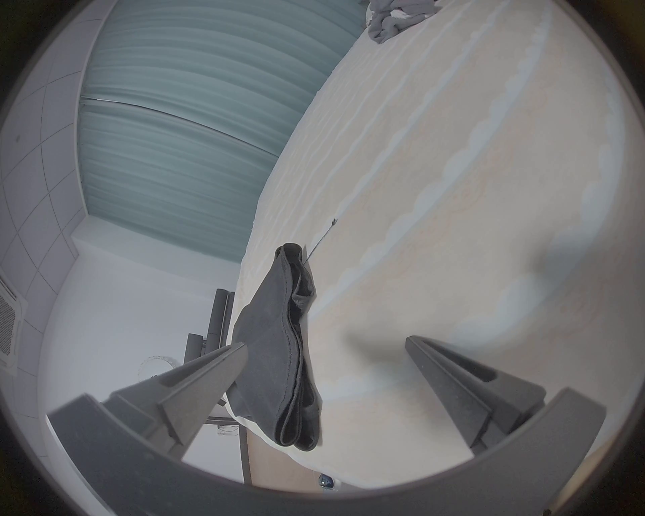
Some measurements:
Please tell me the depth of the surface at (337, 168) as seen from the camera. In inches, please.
around 8.2 in

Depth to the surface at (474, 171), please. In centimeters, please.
around 6.8 cm

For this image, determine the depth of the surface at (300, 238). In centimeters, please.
around 24.4 cm

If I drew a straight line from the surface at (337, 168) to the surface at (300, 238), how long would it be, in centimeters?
around 10.8 cm

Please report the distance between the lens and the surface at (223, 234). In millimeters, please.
around 1922 mm

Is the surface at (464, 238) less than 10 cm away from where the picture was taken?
yes

